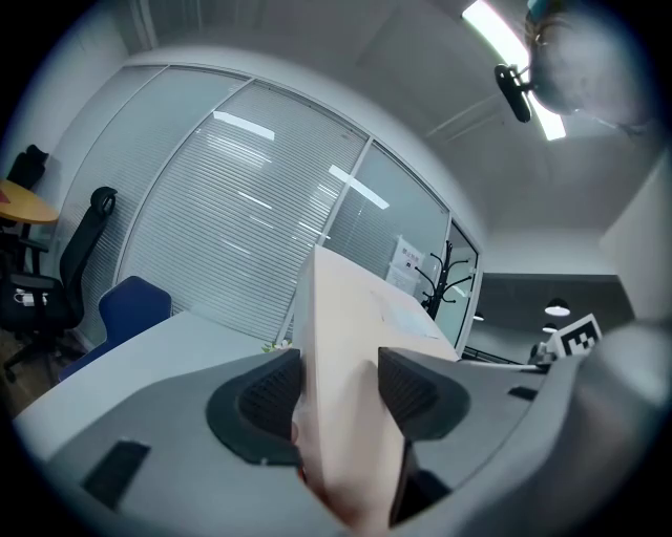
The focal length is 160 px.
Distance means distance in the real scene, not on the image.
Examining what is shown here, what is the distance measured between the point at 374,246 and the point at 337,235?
27.1 centimetres

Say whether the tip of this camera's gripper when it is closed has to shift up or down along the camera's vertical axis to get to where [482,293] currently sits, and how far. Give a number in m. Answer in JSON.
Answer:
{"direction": "down", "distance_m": 0.735}

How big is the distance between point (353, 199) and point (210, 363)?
1.107 metres

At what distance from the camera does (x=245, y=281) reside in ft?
2.453

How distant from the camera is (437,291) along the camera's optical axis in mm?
906

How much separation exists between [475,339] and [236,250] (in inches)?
270.02

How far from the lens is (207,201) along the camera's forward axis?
658 mm

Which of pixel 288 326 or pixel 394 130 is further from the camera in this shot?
pixel 394 130

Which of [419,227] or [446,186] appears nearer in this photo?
[419,227]

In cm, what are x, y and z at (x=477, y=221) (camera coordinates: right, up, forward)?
(184.6, 61.3, 164.1)

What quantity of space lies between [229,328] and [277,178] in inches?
33.98

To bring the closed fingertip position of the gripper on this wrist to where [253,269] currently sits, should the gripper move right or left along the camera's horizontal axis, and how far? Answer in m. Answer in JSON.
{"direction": "left", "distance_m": 0.442}

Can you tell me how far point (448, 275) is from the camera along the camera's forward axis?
145.5 cm

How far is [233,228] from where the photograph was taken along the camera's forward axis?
2.365ft

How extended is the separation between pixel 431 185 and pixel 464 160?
115.0 cm

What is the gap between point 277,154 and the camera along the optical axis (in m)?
0.795

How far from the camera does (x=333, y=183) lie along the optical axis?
36.70 inches

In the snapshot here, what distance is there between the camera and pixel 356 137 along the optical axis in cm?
100.6

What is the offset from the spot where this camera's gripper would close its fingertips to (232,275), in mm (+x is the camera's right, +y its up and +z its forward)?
(-543, 16, 612)

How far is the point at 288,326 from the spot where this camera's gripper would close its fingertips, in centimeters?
80.6

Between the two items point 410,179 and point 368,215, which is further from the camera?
point 410,179

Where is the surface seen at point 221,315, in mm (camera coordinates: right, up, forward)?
(-603, -245, 695)

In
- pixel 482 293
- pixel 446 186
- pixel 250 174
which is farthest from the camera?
pixel 482 293

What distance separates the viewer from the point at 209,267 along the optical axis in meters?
0.675

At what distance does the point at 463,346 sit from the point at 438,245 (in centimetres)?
129.6

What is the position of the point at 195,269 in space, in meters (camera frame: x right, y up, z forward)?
(-0.718, -0.005, 0.645)

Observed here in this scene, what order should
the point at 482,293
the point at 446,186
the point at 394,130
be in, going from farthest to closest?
the point at 482,293 → the point at 446,186 → the point at 394,130
